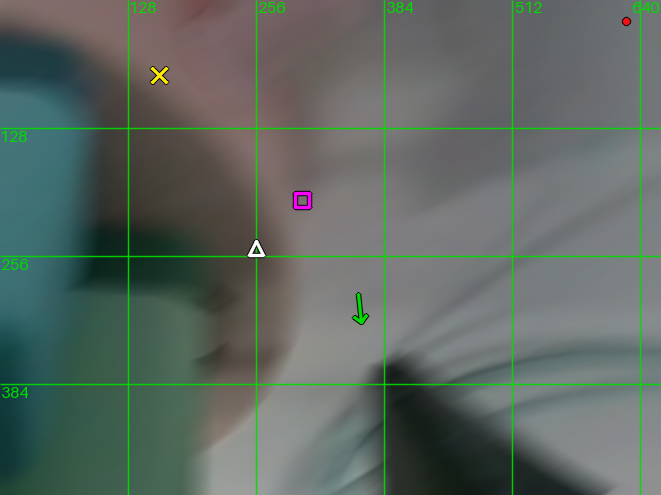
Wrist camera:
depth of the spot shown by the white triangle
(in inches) about 5.2 inches
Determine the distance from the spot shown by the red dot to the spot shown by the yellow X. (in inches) about 2.8 inches
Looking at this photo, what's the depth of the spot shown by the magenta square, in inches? about 6.5 inches
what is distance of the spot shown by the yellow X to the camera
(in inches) about 4.5 inches
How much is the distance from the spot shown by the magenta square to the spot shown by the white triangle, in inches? about 1.4 inches
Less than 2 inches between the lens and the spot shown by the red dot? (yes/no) no
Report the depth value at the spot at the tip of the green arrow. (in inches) about 7.3 inches
